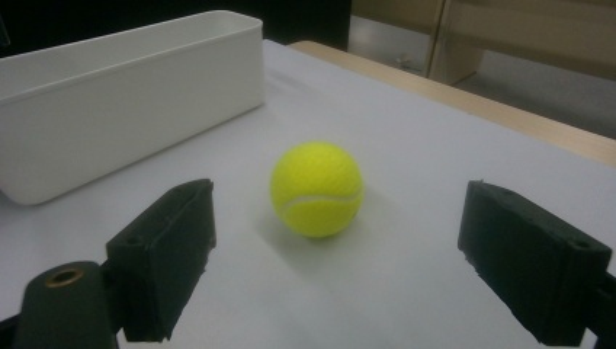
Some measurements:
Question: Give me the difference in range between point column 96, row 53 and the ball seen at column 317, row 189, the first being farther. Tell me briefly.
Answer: 12.1 cm behind.

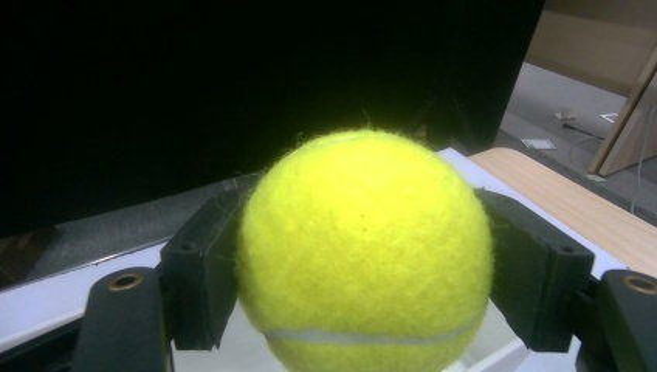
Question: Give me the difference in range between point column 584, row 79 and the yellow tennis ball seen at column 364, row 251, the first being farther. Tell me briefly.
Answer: 134.3 cm behind.

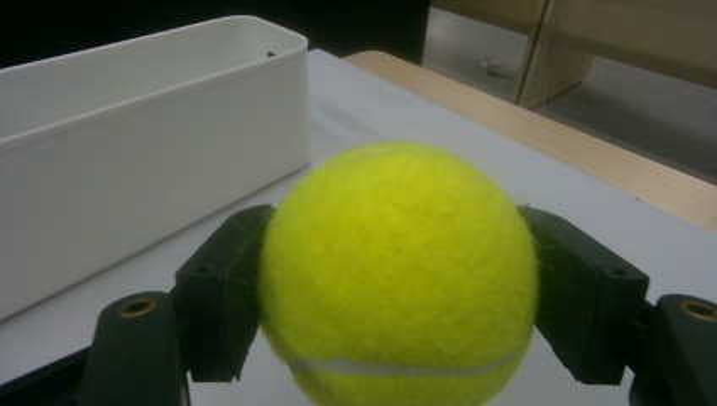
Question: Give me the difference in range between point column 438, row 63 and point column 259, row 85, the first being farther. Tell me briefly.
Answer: 192.2 cm behind.

